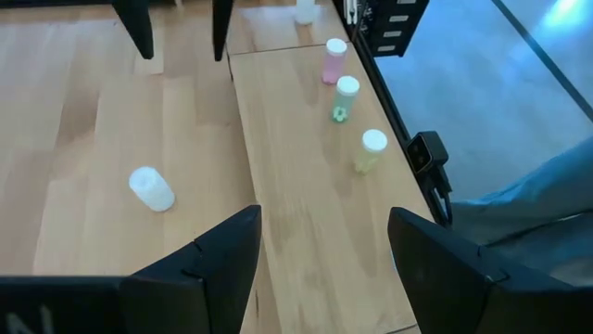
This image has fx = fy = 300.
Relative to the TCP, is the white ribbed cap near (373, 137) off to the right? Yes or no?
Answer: Yes.
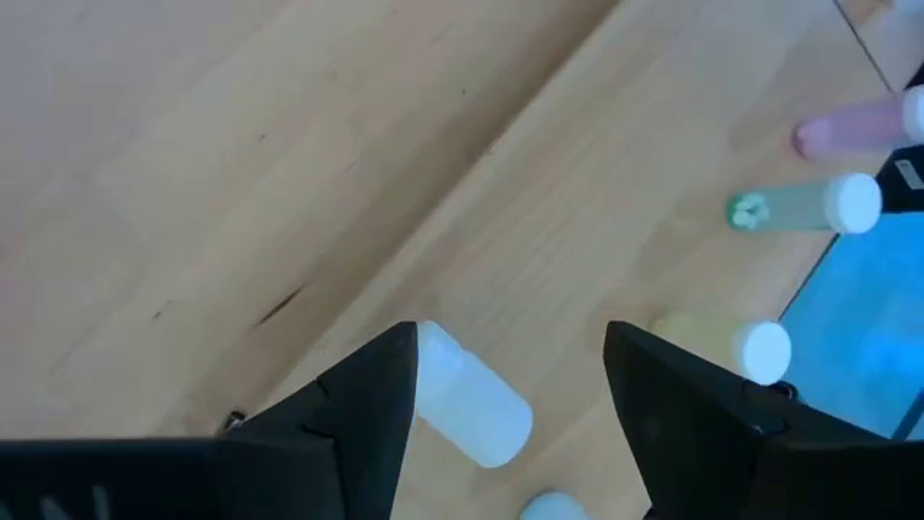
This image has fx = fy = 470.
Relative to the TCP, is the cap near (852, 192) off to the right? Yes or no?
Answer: Yes.
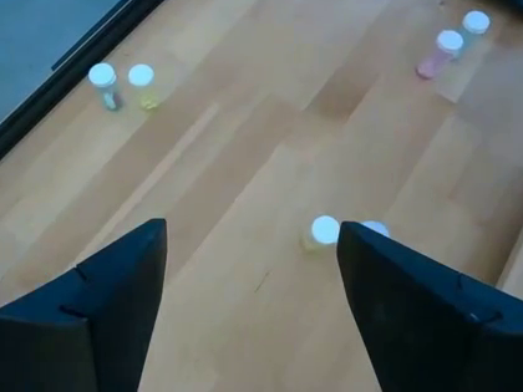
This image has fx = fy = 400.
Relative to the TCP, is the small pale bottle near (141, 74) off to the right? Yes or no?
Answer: No.
